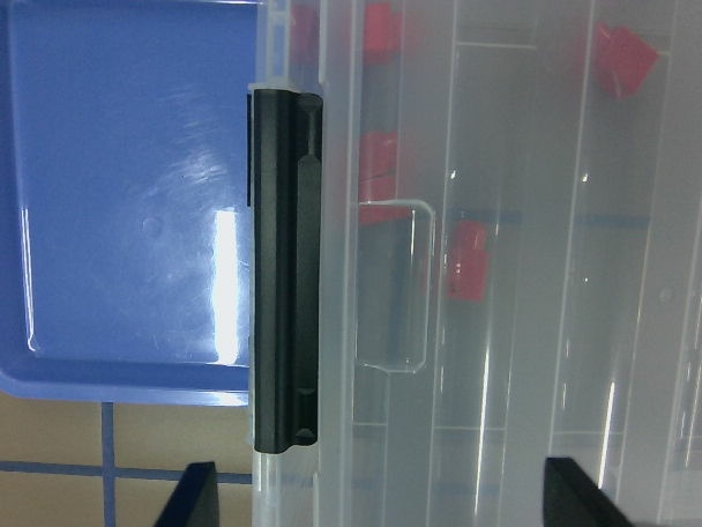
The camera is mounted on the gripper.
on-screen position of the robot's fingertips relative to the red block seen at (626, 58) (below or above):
below
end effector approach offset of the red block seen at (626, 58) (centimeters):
25
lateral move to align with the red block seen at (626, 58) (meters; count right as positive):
+0.19
